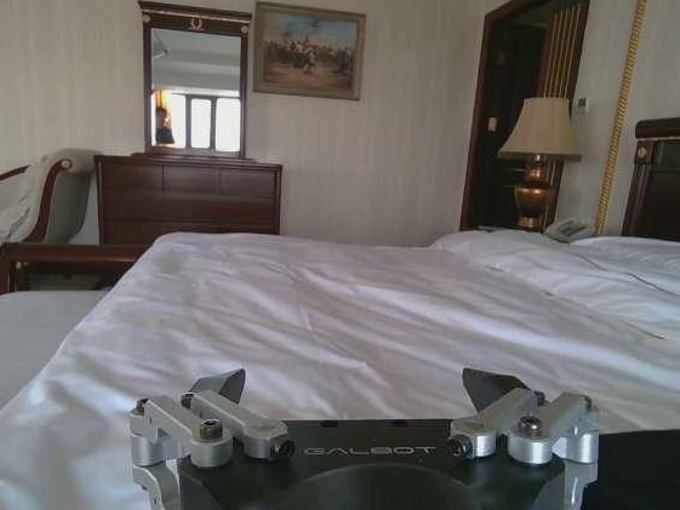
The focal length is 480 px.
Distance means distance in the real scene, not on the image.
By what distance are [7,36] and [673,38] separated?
147.65 inches

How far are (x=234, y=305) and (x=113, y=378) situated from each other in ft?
1.189

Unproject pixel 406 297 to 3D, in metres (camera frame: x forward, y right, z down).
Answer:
(1.050, 0.146, 0.094)

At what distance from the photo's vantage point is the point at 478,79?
376.9 centimetres

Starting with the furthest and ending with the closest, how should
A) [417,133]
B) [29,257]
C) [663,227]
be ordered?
[417,133] > [663,227] > [29,257]

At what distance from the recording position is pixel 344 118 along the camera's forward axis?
144.07 inches

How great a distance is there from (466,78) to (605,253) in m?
2.550

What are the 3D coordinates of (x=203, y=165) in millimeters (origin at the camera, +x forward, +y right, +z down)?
(3047, -874, -571)

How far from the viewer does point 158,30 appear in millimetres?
3217

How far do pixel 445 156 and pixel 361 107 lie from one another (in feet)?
2.597

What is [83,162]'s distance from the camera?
2.752 m

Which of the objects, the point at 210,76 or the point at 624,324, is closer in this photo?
the point at 624,324

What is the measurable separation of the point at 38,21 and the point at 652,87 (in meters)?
3.582

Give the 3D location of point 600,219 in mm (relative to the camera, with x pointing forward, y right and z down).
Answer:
(2527, 1364, -183)

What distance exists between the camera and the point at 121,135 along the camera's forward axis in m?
3.314

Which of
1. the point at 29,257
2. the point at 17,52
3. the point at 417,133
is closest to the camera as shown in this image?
the point at 29,257

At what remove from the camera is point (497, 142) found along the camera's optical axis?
3.787 meters

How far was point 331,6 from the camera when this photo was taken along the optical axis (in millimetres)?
3482

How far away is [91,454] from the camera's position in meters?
0.450

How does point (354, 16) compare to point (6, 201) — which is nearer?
point (6, 201)

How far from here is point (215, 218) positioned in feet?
10.213

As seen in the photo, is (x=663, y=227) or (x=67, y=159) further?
(x=67, y=159)

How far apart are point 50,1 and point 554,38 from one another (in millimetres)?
3173
